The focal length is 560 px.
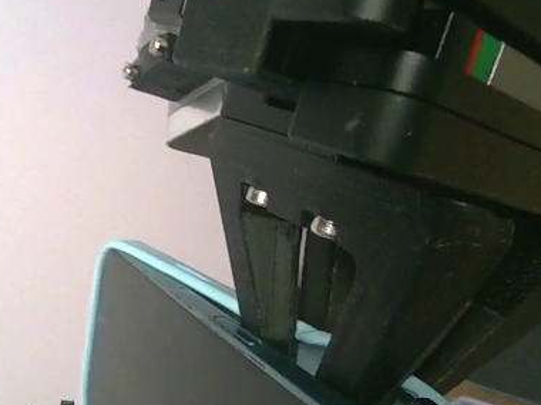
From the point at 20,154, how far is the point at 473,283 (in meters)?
0.455

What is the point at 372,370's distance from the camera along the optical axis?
0.307 ft

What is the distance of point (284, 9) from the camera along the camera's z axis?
0.242 ft

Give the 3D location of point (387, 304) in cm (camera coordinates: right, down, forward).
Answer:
(1.8, 1.6, 8.6)

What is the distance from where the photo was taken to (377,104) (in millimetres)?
68

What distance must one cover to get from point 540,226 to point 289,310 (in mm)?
53

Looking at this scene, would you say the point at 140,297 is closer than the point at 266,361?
No

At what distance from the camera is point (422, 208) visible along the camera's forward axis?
76 mm

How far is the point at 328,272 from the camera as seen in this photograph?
0.134 metres

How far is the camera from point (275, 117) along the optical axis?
104 mm

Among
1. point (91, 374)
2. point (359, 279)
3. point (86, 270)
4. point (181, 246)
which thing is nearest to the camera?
point (359, 279)

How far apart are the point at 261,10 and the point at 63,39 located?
0.463 meters

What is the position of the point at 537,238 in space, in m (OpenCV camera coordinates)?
(0.046, 0.006, 0.100)

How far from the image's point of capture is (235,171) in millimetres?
115

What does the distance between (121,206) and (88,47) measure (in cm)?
14.6

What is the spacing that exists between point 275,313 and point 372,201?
4.9 cm

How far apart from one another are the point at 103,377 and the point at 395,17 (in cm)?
16.1

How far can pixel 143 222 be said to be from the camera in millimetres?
525

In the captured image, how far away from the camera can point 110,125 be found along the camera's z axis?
50.9 centimetres

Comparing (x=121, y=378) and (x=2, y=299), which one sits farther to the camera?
(x=2, y=299)

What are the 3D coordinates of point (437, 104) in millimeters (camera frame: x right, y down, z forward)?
(19, -11, 66)

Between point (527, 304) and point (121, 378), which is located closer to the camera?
point (527, 304)

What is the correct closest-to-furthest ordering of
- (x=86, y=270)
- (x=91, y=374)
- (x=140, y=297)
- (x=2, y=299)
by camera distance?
(x=140, y=297) < (x=91, y=374) < (x=2, y=299) < (x=86, y=270)
